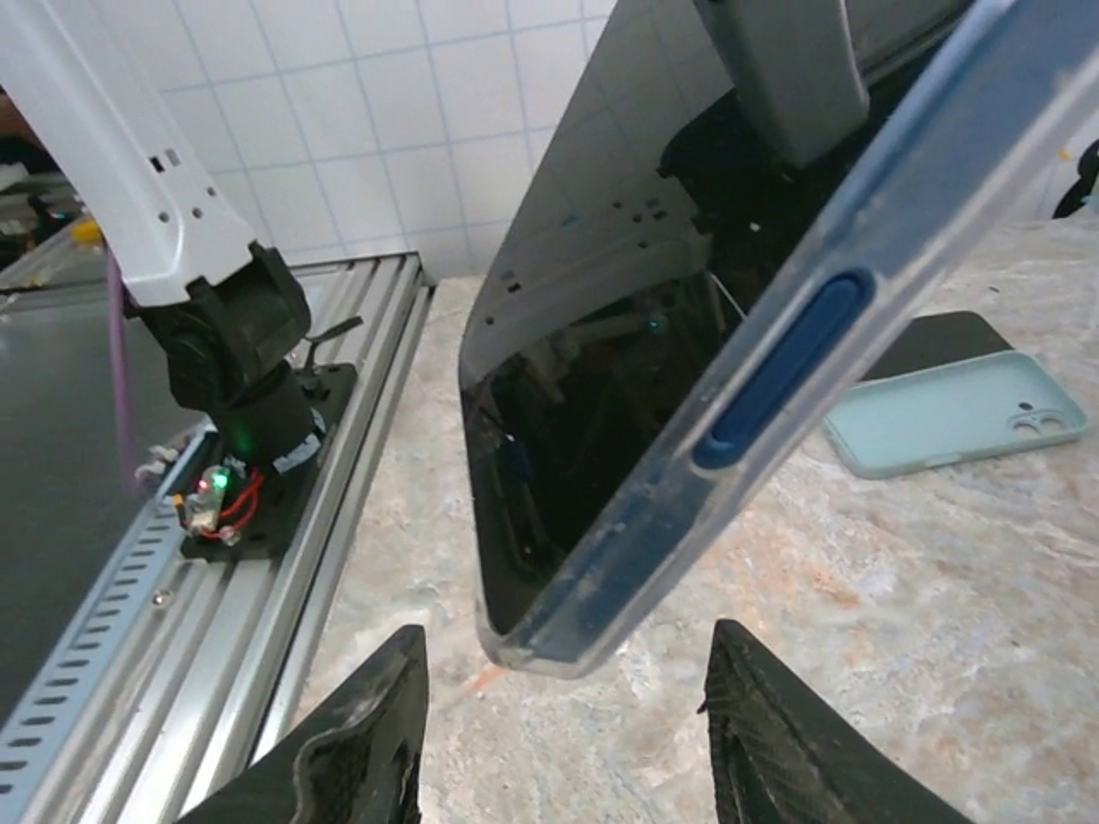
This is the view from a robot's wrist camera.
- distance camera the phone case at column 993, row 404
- 432mm.
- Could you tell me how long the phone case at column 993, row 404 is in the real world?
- 158mm.
